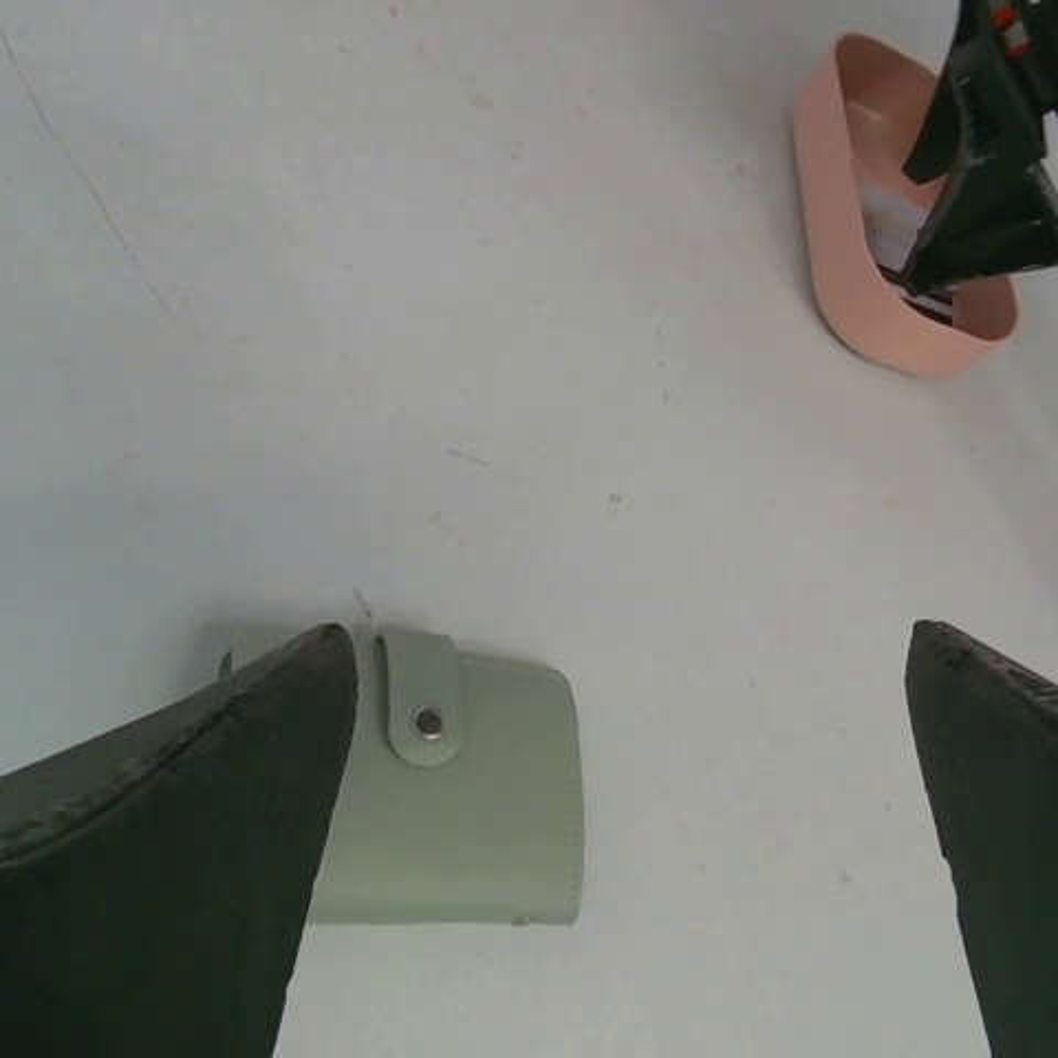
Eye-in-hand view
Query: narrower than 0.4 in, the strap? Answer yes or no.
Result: no
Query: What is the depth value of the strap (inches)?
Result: 11 in
